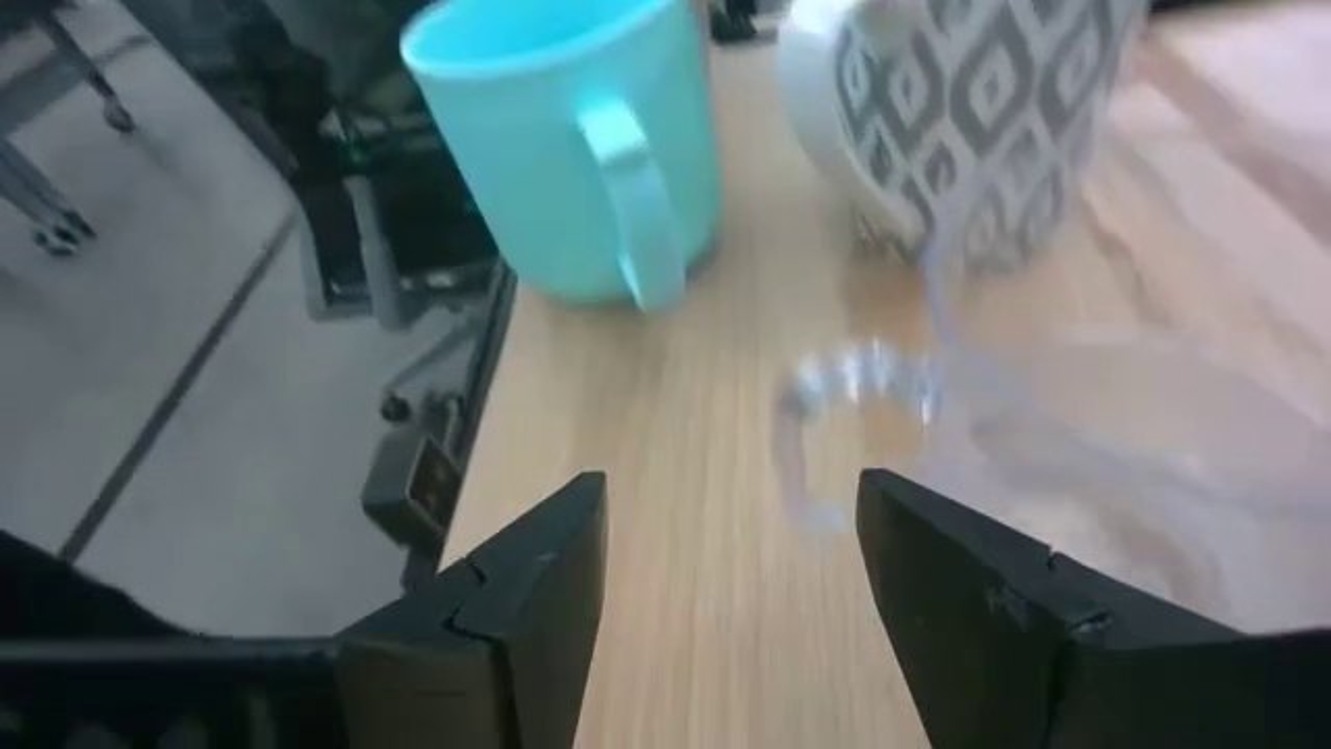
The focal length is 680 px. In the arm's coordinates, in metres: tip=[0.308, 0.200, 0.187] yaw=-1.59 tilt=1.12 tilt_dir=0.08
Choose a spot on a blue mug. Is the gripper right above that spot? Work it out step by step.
Blue mug: at (566, 136)
Spot straight below the gripper: (763, 632)
Gap right in the picture ≈ -0.035 m
Gap up in the picture ≈ 0.104 m
Picture right, in the arm's axes = (cos(yaw), sin(yaw)) = (cos(-1.59), sin(-1.59)) = (-0.019, -1.000)
Picture up, in the arm's axes = (-sin(yaw), cos(yaw)) = (1.000, -0.019)
Move = gap right * picture right + gap up * picture up = -0.035 * (-0.019, -1.000) + 0.104 * (1.000, -0.019) = (0.105, 0.033) m
Target = tip + move = (0.308, 0.200) + (0.105, 0.033) = (0.413, 0.233) m
Distance to move = sqrt(0.105^2 + 0.033^2) = 0.110 m
Lined up (within 0.02 m)? 0.110 >= 0.02, so no
